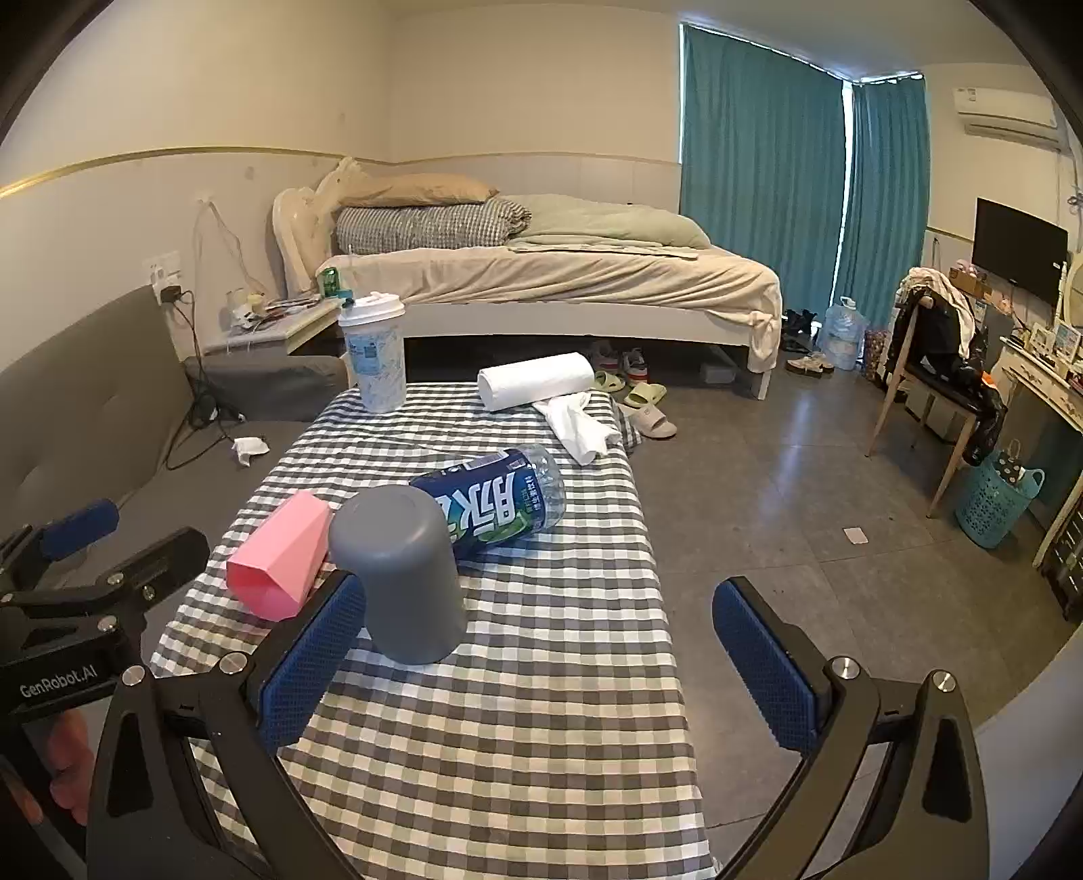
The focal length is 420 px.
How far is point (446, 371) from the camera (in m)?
1.828
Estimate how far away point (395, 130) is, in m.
2.246
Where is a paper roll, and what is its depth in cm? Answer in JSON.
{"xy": [520, 383], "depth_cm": 51.0}
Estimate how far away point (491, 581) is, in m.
0.301
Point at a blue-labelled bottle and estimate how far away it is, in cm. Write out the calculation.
Location: (509, 493)
Edges: (478, 458), (507, 539)
Apparent size = √((507 − 478)² + (539 − 458)²) = 86 px
Physical size ≈ 6.5 cm
Distance from the camera = focal length × physical size ÷ apparent size = 420 × 6.5 ÷ 86 = 31.7 cm
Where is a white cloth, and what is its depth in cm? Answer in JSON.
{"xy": [581, 432], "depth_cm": 43.2}
